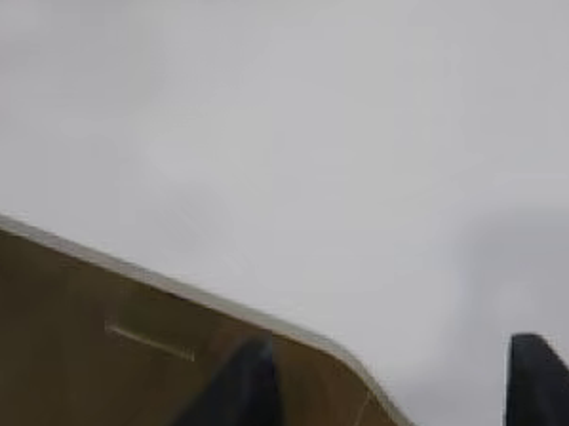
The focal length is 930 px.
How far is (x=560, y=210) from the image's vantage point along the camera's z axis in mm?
421

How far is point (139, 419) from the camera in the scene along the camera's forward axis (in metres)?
1.219

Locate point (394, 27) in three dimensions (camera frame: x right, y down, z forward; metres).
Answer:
(0.058, -0.098, 0.488)

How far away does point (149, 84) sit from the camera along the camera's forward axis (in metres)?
0.476

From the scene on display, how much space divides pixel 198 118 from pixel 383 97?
9.1 centimetres

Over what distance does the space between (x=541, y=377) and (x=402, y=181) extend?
13.27 inches

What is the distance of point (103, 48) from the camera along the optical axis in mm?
492

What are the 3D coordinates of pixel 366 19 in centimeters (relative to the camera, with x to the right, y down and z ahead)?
(4.3, -10.2, 49.2)

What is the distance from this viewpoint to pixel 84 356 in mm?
1269

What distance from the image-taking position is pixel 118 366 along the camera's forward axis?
1257mm

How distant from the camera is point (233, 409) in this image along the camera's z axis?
3.85 inches

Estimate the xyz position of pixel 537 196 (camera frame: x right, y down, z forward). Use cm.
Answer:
(11.8, -0.8, 42.6)

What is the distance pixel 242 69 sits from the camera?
0.478 meters

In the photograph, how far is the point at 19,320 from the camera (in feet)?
4.284

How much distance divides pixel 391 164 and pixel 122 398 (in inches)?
34.42

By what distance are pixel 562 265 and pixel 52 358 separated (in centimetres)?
97.8

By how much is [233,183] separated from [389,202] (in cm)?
7.3

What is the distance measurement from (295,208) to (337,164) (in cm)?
3.1
